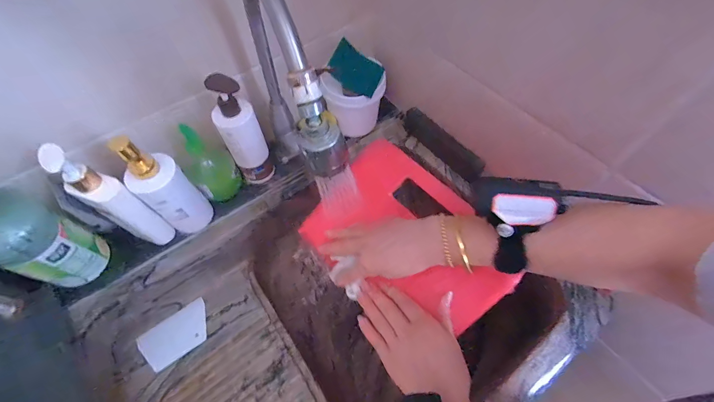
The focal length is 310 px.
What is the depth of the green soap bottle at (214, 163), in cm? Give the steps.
Opposite edges: (181, 123), (231, 199)
Real span ~ 16.4 cm
Apparent span = sqrt((231 - 181)**2 + (199 - 123)**2) = 91 px
Depth = focal length * real span / apparent span = 310 * 16.4 / 91 = 55.9 cm
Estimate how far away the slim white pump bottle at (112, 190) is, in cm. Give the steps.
Opposite edges: (37, 151), (174, 238)
Real span ~ 24.7 cm
Apparent span = sqrt((174 - 37)**2 + (238 - 151)**2) = 162 px
Depth = focal length * real span / apparent span = 310 * 24.7 / 162 = 47.3 cm
